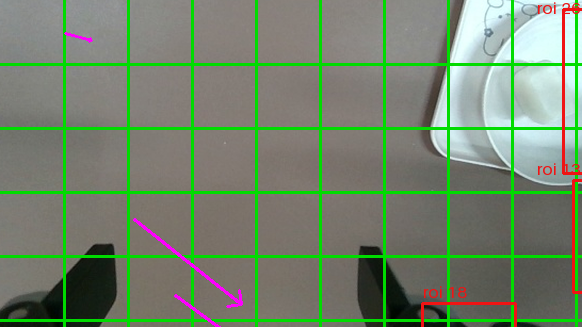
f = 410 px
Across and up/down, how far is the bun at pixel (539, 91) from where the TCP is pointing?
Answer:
310 millimetres right and 61 millimetres up.
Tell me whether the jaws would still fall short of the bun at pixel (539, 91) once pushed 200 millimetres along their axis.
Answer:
Yes.
